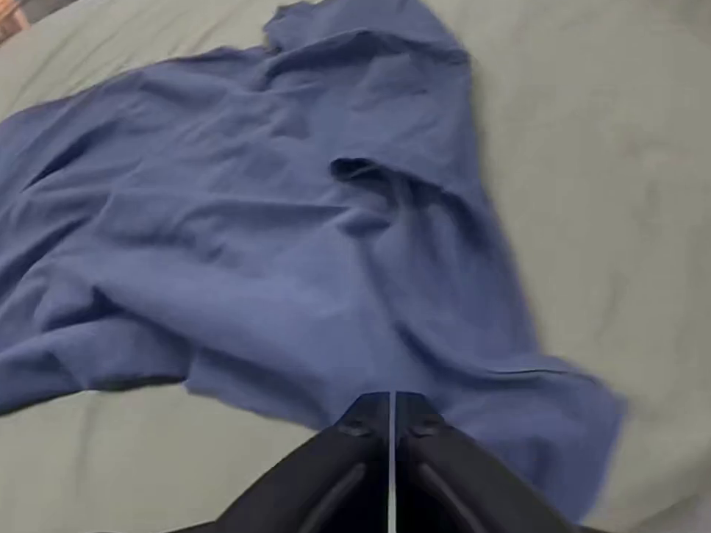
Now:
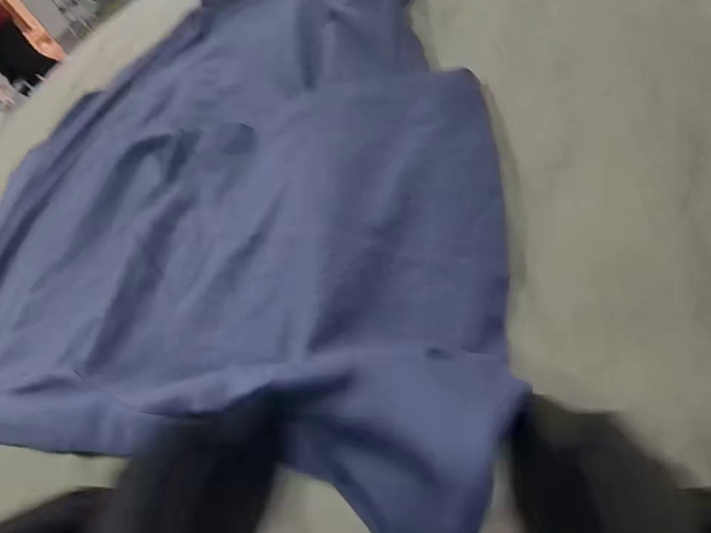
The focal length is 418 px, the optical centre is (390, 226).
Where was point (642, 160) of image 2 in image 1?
[571, 295]
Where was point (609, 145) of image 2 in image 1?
[550, 280]
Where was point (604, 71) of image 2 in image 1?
[555, 213]
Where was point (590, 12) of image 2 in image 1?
[553, 151]
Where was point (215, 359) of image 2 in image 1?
[228, 408]
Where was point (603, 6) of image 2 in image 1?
[565, 146]
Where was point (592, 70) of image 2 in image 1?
[546, 210]
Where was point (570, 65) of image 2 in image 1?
[530, 201]
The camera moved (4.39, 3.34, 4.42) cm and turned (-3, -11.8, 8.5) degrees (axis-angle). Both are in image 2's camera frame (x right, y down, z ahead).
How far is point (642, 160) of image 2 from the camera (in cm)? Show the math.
Match in image 1: (571, 295)
Lens distortion: too large to triangulate
Estimated depth ≈ 13.8 cm
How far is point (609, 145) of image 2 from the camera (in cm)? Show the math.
Match in image 1: (550, 280)
Lens distortion: too large to triangulate
Estimated depth ≈ 14.6 cm
